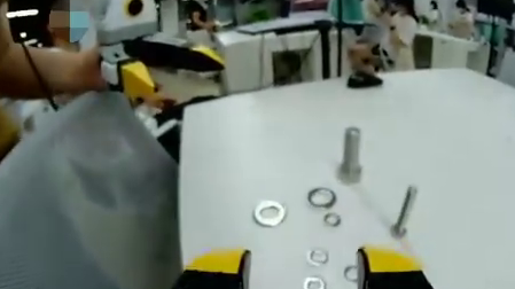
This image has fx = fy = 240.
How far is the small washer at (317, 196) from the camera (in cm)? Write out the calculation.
Physical size: about 3.3 cm
Edges: (307, 195), (336, 199)
Apparent size = sqrt((336 - 307)^2 + (199 - 195)^2) = 29 px
Distance = focal length * physical size / apparent size = 240 * 3.3 / 29 = 27.3 cm
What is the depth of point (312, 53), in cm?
209.9
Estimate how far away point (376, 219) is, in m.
0.237
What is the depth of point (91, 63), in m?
0.216
